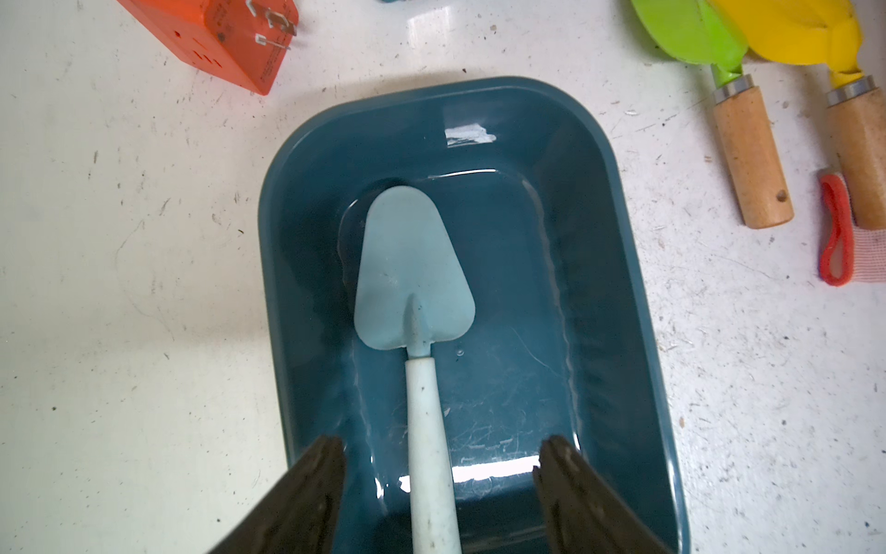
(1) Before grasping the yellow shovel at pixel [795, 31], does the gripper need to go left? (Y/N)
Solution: N
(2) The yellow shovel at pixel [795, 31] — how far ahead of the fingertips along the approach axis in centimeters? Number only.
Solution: 18.0
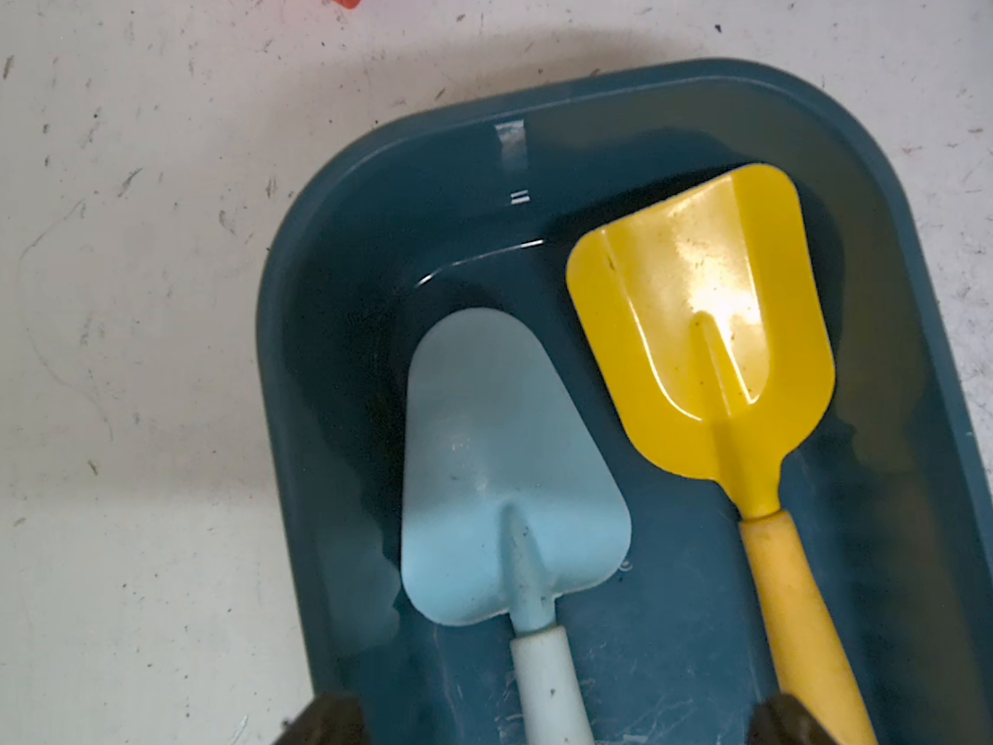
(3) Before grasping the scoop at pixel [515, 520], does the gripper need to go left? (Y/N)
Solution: Y
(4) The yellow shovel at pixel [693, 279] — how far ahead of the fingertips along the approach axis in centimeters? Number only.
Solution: 11.4
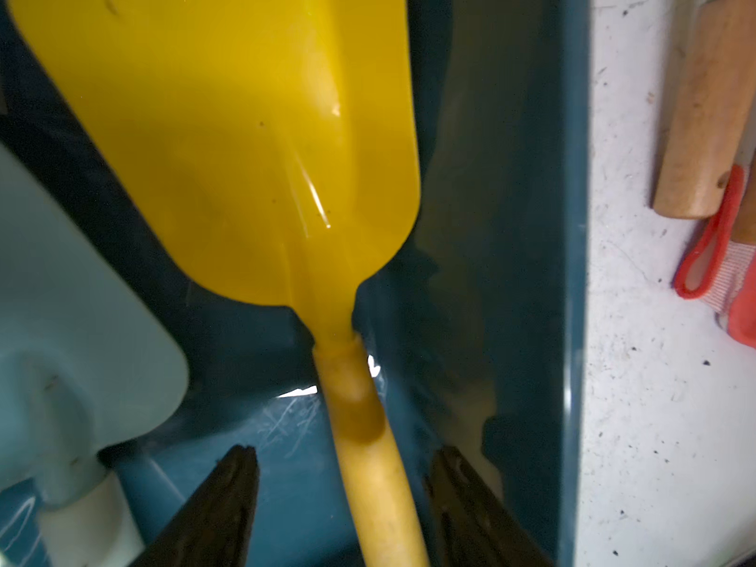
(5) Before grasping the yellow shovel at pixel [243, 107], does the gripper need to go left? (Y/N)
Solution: Y
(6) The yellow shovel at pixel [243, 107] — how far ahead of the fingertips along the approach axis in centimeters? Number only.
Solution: 2.1
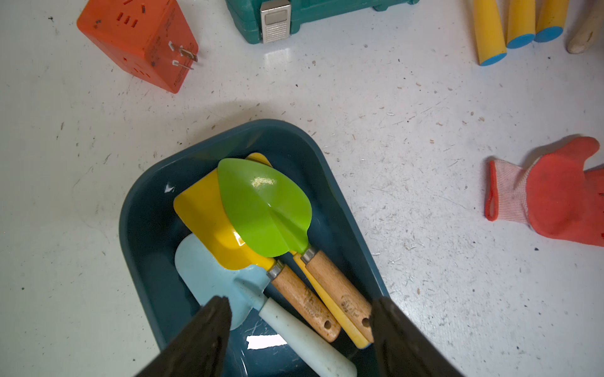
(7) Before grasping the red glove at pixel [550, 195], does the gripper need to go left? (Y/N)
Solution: N
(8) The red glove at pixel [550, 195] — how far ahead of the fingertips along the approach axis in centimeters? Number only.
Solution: 16.0
